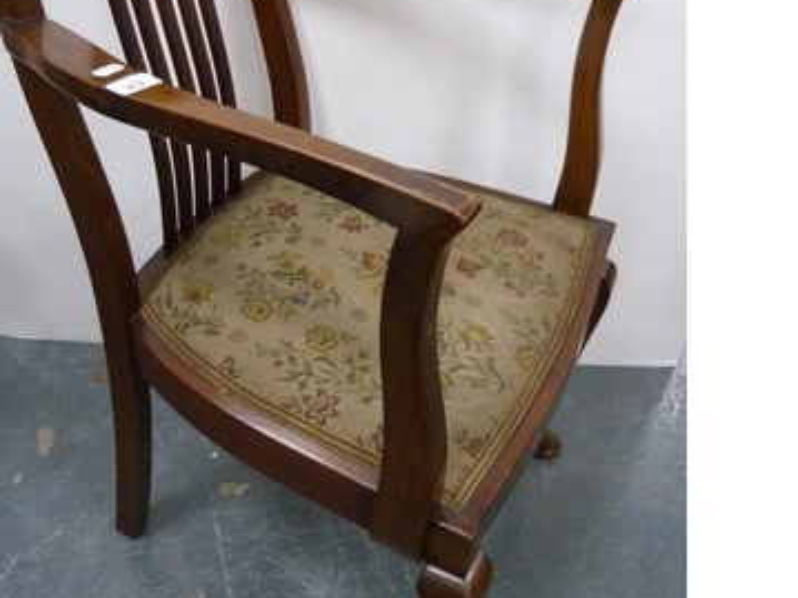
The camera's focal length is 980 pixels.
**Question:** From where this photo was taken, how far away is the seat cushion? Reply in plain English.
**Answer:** The seat cushion sits about 1028 millimeters away.

